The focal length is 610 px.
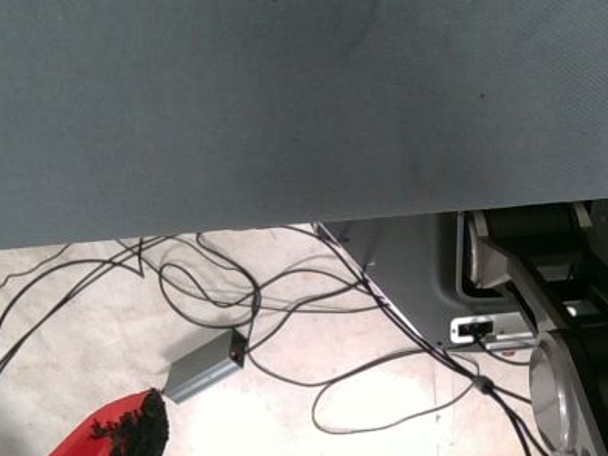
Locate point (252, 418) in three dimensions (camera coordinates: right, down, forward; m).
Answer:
(-0.135, 0.497, 1.561)

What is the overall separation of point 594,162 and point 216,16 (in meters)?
0.133

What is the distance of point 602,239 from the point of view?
850mm

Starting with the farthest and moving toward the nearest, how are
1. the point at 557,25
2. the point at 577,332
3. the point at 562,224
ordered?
the point at 562,224 → the point at 577,332 → the point at 557,25

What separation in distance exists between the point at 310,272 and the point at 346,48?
3.724 feet

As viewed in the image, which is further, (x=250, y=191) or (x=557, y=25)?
(x=250, y=191)

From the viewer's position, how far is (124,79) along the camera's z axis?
192mm

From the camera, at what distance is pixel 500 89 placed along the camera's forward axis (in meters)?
0.190

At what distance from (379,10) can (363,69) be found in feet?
0.058

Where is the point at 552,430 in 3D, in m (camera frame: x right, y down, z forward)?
(0.224, 0.182, 0.511)

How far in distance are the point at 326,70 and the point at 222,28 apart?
32mm

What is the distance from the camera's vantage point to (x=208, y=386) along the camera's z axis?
4.586 feet

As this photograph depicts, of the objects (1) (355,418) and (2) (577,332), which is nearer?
(2) (577,332)

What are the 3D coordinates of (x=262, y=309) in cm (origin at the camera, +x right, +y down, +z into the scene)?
(-9.0, 18.5, 136.7)

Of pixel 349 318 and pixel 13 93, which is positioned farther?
pixel 349 318

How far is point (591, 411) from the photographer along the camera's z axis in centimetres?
43.4

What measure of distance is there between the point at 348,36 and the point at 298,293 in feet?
3.866

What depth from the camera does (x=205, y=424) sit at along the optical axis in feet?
5.185

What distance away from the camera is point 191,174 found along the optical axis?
20.9cm

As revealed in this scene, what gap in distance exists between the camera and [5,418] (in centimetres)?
158.1

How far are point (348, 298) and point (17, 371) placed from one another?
2.691ft

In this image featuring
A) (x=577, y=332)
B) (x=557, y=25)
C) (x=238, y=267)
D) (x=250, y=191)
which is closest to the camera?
(x=557, y=25)

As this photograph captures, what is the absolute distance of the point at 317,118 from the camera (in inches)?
7.77
